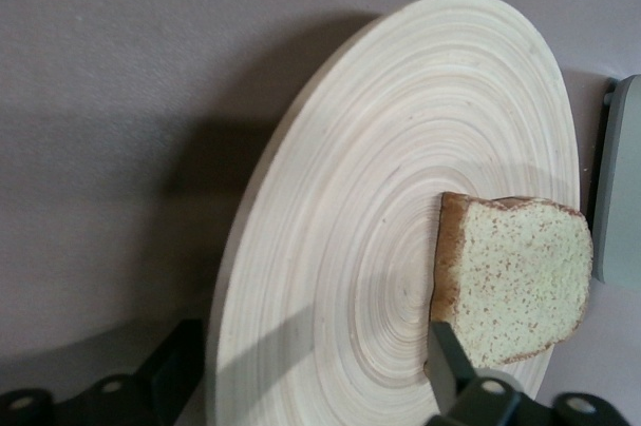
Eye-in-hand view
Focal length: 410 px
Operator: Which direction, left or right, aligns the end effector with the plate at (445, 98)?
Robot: Right.
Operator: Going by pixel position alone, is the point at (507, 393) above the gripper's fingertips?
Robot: No.
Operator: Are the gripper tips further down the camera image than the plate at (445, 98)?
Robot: Yes.
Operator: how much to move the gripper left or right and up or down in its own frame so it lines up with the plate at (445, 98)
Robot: Right: 2.5 in; up: 4.2 in.
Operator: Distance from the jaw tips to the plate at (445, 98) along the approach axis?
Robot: 2.1 in.
